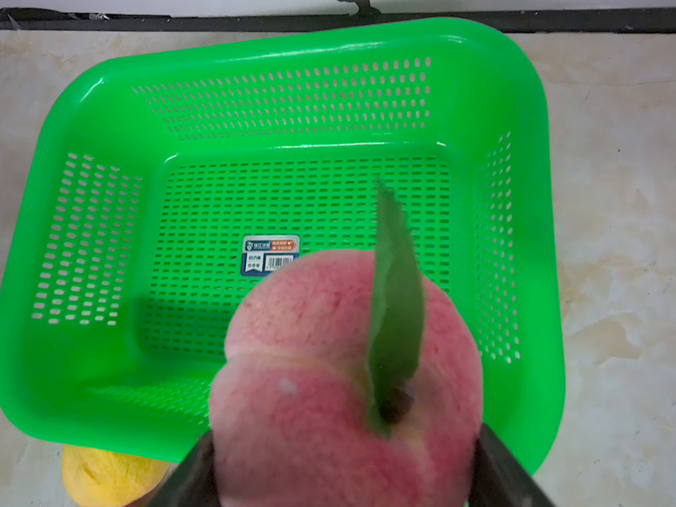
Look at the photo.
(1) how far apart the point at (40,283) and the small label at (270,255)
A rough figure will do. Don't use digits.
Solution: One hundred seventy-seven millimetres
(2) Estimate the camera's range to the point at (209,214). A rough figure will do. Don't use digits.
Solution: Three hundred fifty-nine millimetres
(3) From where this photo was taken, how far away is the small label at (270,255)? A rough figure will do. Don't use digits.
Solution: Three hundred thirty-eight millimetres
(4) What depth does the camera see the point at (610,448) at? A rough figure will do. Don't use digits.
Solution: Two hundred fifty-three millimetres
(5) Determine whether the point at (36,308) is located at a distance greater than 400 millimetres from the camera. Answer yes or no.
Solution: No
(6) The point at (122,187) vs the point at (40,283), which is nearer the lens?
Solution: The point at (40,283)
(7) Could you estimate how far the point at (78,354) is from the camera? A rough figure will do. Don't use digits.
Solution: Three hundred eleven millimetres
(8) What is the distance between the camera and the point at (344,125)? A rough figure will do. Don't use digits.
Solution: Three hundred eighteen millimetres
